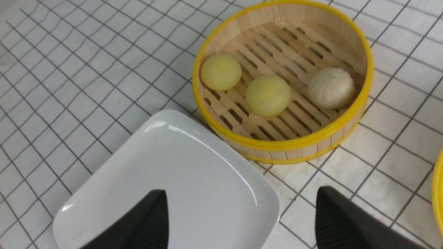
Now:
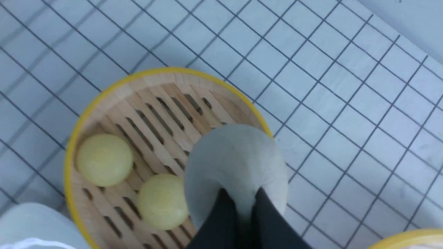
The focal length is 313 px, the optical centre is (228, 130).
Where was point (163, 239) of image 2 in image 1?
[266, 128]
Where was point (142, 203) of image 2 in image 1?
[251, 92]
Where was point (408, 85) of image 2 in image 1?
out of view
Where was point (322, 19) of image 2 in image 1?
out of view
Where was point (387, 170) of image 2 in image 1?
out of view
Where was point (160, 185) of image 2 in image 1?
[264, 78]
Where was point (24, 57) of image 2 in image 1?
[163, 29]
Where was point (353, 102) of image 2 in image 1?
out of view
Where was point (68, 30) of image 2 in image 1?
[192, 8]
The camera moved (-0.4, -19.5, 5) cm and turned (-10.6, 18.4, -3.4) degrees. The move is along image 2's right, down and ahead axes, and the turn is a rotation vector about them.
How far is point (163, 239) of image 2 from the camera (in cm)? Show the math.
Same point in image 1: (266, 128)
Lens distortion: small
Without the rotation = (266, 128) rotated by (10.6, -18.4, 3.4) degrees = (166, 68)
Parallax in y = 68 - 239 = -171 px
Pixels from centre = 68 - 130 = -62 px
Depth = (focal length * move down - pixels from centre * move ahead) / parallax = (313 * (-19.5) - (-62) * 5) / (-171) = (-6103.5 - (-310)) / (-171) = -5793.5 / (-171) = 33.9 cm
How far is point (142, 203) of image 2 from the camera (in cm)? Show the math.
Same point in image 1: (251, 92)
Lens distortion: small
Without the rotation = (251, 92) rotated by (10.6, -18.4, 3.4) degrees = (152, 27)
Parallax in y = 27 - 203 = -176 px
Pixels from centre = 27 - 130 = -103 px
Depth = (focal length * move down - pixels from centre * move ahead) / parallax = (313 * (-19.5) - (-103) * 5) / (-176) = (-6103.5 - (-515)) / (-176) = -5588.5 / (-176) = 31.8 cm
